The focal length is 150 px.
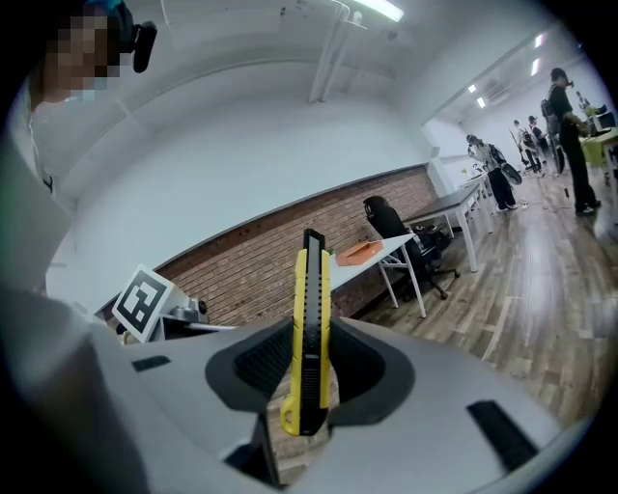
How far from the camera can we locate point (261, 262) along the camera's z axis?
1350mm

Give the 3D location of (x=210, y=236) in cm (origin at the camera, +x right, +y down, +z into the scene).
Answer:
(-89.8, -9.0, 113.7)

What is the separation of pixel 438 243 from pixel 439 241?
3.7cm

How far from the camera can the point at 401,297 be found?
1.47 m

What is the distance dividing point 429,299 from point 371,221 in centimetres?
100.6

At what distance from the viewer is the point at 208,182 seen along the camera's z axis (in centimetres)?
116.3

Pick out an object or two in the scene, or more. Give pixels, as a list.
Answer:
- small orange box [362,253]

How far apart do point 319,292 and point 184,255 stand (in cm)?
163.2

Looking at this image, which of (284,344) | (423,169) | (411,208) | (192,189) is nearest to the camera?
(284,344)

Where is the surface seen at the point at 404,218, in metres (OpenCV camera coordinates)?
(1.329, -0.410, 1.870)

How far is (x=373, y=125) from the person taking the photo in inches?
70.71

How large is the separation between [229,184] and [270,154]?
1.742 ft

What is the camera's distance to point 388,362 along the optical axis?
0.05 m

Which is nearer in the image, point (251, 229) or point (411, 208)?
point (251, 229)

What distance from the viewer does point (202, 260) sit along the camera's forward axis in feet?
3.97

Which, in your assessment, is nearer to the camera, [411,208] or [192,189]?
[192,189]

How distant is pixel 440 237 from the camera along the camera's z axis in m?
1.14

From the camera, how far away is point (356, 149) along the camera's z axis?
1.64 m
